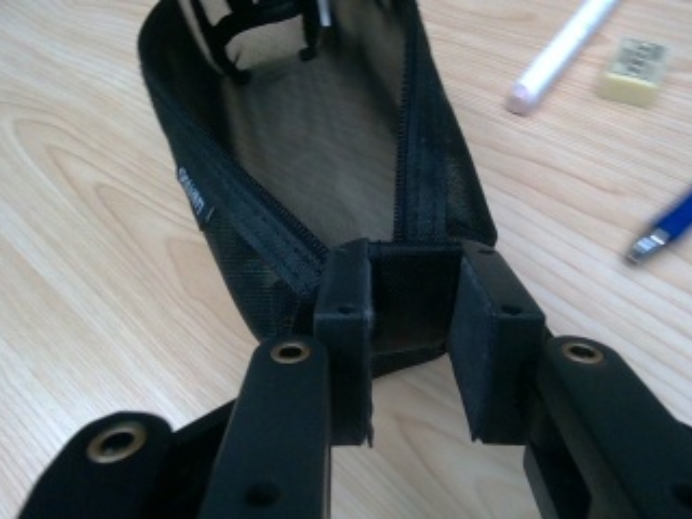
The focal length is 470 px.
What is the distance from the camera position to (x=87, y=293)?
0.203 meters

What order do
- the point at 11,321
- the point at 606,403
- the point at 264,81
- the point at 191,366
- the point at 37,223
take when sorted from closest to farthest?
the point at 606,403, the point at 191,366, the point at 11,321, the point at 37,223, the point at 264,81

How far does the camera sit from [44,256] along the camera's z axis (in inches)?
8.57

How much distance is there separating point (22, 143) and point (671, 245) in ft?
1.052

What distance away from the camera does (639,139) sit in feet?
0.666

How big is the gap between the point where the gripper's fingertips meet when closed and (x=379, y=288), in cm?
1.6

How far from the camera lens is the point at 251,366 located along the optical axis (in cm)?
6.9

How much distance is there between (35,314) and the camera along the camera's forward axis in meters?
0.201

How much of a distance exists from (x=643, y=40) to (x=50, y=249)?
12.25 inches

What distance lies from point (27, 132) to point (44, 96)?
0.031 metres

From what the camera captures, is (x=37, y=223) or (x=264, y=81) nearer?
(x=37, y=223)

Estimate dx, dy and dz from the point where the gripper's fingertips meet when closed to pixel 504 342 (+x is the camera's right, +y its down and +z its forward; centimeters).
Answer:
(1.3, 0.7, -3.8)

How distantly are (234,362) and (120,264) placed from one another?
7.5cm

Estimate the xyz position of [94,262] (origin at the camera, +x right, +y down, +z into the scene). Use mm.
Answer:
(-111, 1, 211)

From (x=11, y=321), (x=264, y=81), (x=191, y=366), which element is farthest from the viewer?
(x=264, y=81)

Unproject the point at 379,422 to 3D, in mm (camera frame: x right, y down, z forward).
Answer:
(11, 54, 156)

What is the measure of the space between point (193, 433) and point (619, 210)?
182 mm

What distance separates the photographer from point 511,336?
74 mm

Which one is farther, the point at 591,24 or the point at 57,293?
the point at 591,24

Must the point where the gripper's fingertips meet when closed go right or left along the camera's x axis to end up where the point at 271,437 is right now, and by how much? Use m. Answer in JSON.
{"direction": "left", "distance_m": 0.022}

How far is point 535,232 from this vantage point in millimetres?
186

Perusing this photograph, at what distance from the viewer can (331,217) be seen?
0.664ft

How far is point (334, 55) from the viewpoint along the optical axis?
254 millimetres

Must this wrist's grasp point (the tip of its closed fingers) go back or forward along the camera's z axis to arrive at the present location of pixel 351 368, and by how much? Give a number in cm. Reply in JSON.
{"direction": "back", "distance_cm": 3.5}

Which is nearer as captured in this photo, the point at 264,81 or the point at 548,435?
the point at 548,435

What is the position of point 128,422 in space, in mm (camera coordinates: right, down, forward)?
(-28, 21, 62)

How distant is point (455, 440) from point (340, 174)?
12.3cm
